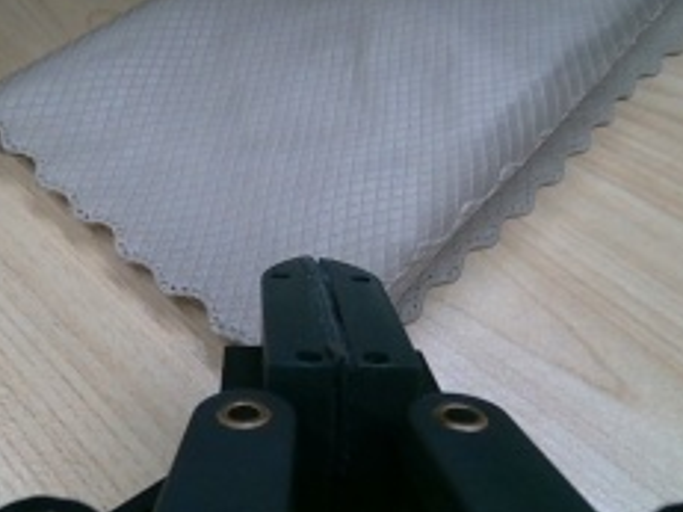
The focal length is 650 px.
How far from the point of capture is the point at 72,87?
16.8 cm

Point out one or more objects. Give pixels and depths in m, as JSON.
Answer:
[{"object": "cloth", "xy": [347, 102], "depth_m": 0.175}]

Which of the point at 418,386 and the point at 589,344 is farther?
the point at 589,344

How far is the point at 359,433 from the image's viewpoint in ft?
0.25

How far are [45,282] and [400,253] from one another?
7.8 centimetres

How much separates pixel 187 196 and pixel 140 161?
0.057ft

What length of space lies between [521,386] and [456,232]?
0.04 meters

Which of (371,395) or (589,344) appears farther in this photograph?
(589,344)

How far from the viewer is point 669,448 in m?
0.12

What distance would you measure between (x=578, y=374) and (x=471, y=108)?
0.08 metres

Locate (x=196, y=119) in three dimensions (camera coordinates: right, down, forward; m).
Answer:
(-0.038, -0.035, 0.166)

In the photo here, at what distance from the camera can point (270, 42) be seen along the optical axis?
0.19 metres

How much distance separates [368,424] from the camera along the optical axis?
0.250 ft

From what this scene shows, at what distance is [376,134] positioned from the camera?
16.8cm

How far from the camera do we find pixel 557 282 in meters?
0.14

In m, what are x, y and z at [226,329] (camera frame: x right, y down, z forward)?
(-0.023, 0.015, 0.128)

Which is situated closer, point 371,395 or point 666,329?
point 371,395

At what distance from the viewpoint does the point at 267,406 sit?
0.233 ft
